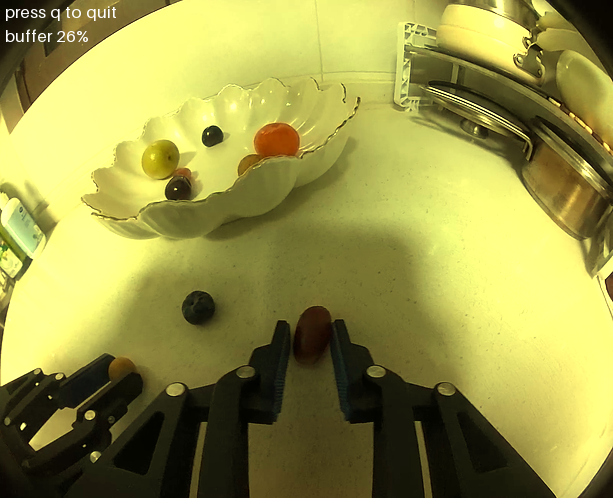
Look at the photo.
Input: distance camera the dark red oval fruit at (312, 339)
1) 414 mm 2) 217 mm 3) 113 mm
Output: 3)
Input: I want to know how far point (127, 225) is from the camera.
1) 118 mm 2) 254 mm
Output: 1)
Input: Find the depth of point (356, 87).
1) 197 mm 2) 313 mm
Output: 2)
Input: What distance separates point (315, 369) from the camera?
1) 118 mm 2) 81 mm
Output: 1)
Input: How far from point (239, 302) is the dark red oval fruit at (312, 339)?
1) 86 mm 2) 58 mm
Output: 2)
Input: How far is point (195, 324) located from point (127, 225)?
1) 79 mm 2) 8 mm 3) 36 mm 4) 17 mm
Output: 1)
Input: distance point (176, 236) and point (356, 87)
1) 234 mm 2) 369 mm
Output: 2)
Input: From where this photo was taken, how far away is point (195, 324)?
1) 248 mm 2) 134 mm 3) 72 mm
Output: 2)
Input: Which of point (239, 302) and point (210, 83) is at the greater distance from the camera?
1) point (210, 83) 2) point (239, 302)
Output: 1)
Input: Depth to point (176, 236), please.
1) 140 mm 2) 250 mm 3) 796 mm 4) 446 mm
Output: 1)
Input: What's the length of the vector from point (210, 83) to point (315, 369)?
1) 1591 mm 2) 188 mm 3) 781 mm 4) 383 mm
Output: 4)
